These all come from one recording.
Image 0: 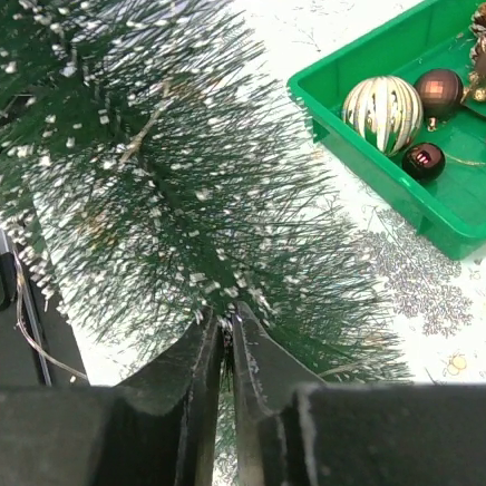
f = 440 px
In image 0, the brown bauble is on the right.
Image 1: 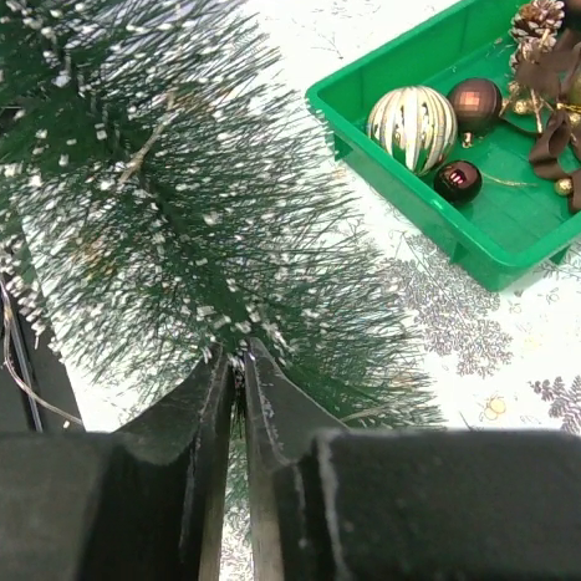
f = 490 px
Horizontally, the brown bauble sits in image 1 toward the right.
